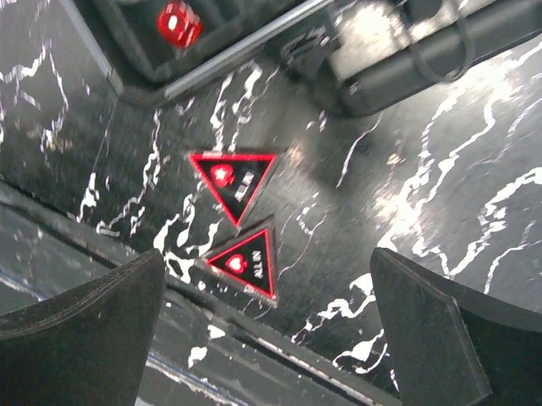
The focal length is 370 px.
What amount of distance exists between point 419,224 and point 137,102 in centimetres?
18.8

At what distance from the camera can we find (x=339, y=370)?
29.7cm

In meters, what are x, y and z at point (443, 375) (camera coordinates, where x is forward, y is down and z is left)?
(0.086, 0.041, -0.041)

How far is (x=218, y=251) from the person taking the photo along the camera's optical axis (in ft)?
0.903

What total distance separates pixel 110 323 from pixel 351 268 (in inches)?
7.64

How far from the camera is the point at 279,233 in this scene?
10.37 inches

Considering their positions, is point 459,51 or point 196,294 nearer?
point 459,51

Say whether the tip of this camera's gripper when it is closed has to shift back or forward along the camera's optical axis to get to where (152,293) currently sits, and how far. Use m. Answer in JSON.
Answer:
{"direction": "back", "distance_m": 0.018}

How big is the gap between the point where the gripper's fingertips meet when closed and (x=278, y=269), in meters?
0.128

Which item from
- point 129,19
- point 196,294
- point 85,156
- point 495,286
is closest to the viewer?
point 129,19

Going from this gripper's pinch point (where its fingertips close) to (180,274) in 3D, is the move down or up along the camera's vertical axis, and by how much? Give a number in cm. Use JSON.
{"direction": "down", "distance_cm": 3.6}

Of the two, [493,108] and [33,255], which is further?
[33,255]

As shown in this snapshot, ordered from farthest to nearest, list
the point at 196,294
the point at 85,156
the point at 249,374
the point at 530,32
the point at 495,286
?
the point at 249,374, the point at 196,294, the point at 85,156, the point at 495,286, the point at 530,32

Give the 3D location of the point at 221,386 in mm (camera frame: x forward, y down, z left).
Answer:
(329, 165, 45)

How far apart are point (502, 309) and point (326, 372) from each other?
0.823 ft

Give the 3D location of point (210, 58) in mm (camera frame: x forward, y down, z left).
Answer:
(189, -74, 31)

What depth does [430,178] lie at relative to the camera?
230 millimetres

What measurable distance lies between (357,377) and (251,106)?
0.750 feet

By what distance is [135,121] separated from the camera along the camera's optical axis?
0.254 meters

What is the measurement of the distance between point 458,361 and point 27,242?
1.120 feet

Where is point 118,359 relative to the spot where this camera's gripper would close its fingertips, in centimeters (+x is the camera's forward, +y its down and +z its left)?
(-4.7, 2.3, 4.2)

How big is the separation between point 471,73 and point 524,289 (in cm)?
14.9

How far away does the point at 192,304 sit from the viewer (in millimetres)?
306

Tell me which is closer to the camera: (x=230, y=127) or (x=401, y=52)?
(x=401, y=52)

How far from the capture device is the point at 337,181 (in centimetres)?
24.2

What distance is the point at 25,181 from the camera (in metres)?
0.289

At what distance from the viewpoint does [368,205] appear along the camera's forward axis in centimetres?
24.4
